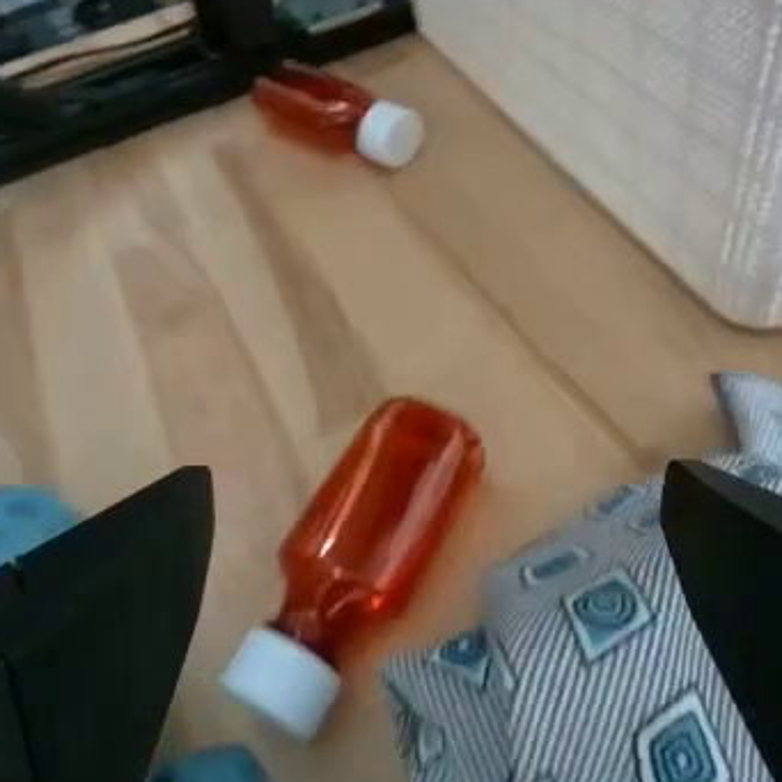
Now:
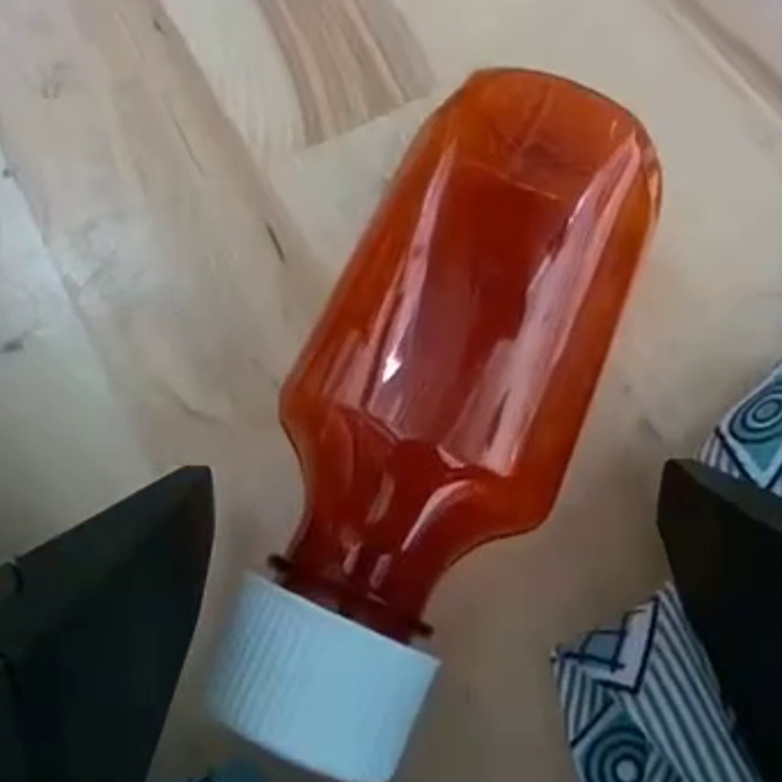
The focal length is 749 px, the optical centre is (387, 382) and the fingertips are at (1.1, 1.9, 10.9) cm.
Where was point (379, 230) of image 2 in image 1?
[330, 476]
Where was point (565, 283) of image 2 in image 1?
[426, 500]
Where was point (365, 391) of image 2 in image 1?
[319, 548]
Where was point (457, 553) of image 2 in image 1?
[354, 626]
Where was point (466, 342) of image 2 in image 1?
[373, 527]
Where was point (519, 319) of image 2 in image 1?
[401, 516]
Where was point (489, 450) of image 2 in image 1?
[379, 578]
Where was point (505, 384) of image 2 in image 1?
[391, 547]
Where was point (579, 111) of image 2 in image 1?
[428, 420]
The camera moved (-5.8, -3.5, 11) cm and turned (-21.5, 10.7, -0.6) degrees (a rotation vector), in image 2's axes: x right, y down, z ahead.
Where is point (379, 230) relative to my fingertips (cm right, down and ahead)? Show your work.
Same point in image 1: (330, 476)
Lens distortion: small
Corrected for the turn = (330, 476) rotated by (21.5, -10.7, 0.6) degrees = (181, 187)
Disparity in x = 181 - 379 = -198 px
Pixels from centre = 181 - 387 = -206 px
Depth = (focal length · move right - pixels from centre · move ahead) / disparity = (749 · (-5.8) - (-206) · 11) / (-198) = (-4344.2 - (-2266)) / (-198) = -2078.2 / (-198) = 10.5 cm
Right of the camera = (x - centre x) · depth / focal length = (379 - 387) · 10.5 / 749 = -0.1 cm
Down from the camera = (y - centre y) · depth / focal length = (230 - 382) · 10.5 / 749 = -2.1 cm
Offset = (right, down, depth) - fingertips = (-0.1, -2.1, 10.5) - (1.1, 1.9, 10.9) = (-1.2, -4.0, -0.4) cm
Between the fingers? no
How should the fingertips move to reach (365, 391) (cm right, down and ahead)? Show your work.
Same point in image 1: (319, 548)
Lens distortion: small
Corrected for the turn = (319, 548) rotated by (21.5, -10.7, 0.6) degrees = (174, 262)
Disparity in x = 174 - 365 = -191 px
Pixels from centre = 174 - 387 = -213 px
Depth = (focal length · move right - pixels from centre · move ahead) / disparity = (749 · (-5.8) - (-213) · 11) / (-191) = (-4344.2 - (-2343)) / (-191) = -2001.2 / (-191) = 10.5 cm
Right of the camera = (x - centre x) · depth / focal length = (365 - 387) · 10.5 / 749 = -0.3 cm
Down from the camera = (y - centre y) · depth / focal length = (391 - 382) · 10.5 / 749 = 0.1 cm
Offset = (right, down, depth) - fingertips = (-0.3, 0.1, 10.5) - (1.1, 1.9, 10.9) = (-1.4, -1.8, -0.4) cm
Between the fingers? maybe
